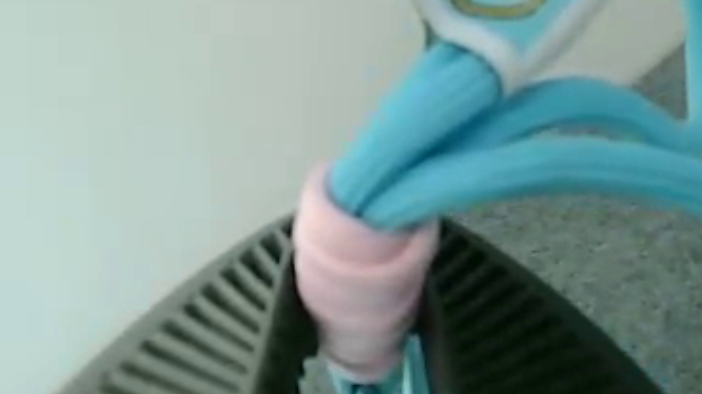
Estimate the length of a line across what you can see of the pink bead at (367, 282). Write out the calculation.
Physical size ≈ 1.6 cm
Endpoints: (295, 261), (420, 298)
Size in the image = sqrt((420 - 295)^2 + (298 - 261)^2) = 130 px
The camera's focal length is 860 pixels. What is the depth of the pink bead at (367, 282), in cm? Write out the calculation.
Distance = focal length * physical size / size in the image = 860 * 1.6 / 130 = 10.6 cm
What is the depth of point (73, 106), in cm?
48.8
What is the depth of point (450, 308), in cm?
10.3
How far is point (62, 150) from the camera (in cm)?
49.7
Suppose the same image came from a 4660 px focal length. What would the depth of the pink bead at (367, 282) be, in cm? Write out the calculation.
Distance = focal length * physical size / size in the image = 4660 * 1.6 / 130 = 57.4 cm
